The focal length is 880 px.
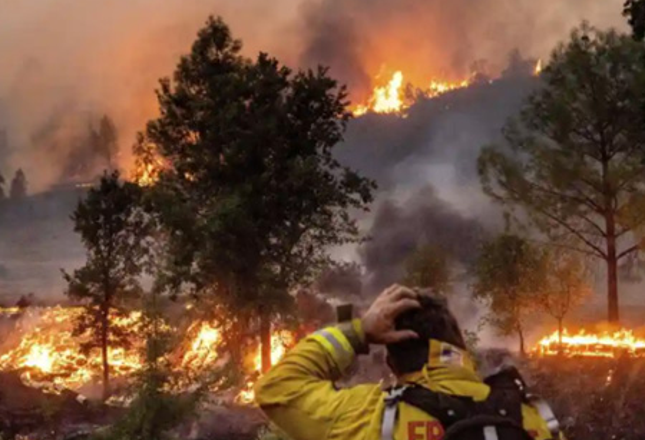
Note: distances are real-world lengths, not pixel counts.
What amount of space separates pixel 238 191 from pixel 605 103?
49.6 feet

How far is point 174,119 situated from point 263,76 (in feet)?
16.5

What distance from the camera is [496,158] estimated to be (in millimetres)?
38594

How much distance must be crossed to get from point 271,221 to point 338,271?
13.1m

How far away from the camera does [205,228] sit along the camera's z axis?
106ft

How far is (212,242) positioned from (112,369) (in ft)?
28.8

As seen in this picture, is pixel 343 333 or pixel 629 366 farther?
pixel 629 366

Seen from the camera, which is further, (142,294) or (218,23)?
(218,23)

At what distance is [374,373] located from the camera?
33.0m

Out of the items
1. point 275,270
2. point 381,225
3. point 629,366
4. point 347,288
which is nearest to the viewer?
point 629,366

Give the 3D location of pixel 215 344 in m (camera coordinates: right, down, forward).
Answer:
(-4.69, 5.46, 38.45)

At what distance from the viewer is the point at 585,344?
34.2 m

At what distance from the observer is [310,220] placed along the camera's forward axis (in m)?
34.9

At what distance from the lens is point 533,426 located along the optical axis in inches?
105

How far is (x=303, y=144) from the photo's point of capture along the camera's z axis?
35.5 meters

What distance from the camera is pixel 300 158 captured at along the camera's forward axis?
1361 inches

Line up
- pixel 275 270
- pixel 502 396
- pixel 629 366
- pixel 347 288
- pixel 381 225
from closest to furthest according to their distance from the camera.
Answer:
pixel 502 396, pixel 629 366, pixel 275 270, pixel 347 288, pixel 381 225

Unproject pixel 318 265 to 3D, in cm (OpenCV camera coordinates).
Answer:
(-17, 182, 3520)

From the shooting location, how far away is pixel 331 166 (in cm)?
3707

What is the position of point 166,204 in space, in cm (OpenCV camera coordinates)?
(-601, -61, 3367)

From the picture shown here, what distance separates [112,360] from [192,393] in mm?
25870

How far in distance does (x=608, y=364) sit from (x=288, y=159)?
541 inches

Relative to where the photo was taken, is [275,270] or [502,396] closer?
[502,396]
